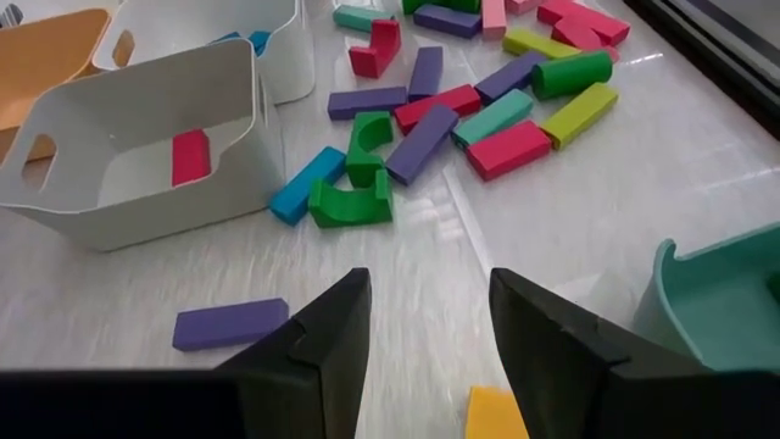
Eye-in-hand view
Prompt: Hauling the purple block at [229, 326] over to the yellow block at [496, 412], which side of the purple block at [229, 326] is the trailing side, right or left?
Response: left

Prompt: If the yellow block at [496, 412] and the purple block at [229, 326] were swept leftward together in the camera's view, which of the yellow block at [496, 412] or the purple block at [229, 326] would be at the back, liable to be bumped from behind?
Response: the yellow block

Prompt: In OpenGL-style texture coordinates with v = 0 at the bottom of the image, which has the smaller v, the yellow block at [496, 412] or the purple block at [229, 326]?
Response: the yellow block

